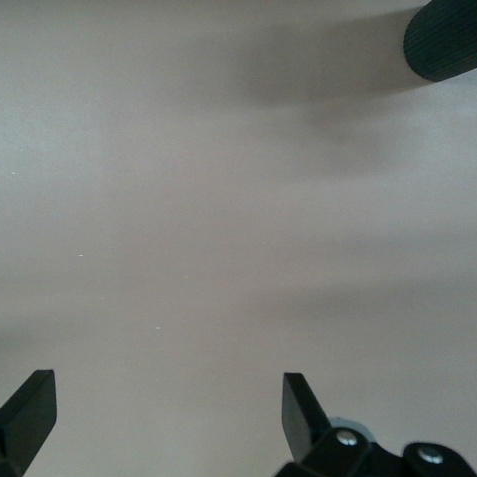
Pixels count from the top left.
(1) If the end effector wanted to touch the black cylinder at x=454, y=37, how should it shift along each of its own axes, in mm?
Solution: right by 275, up by 241, forward by 256
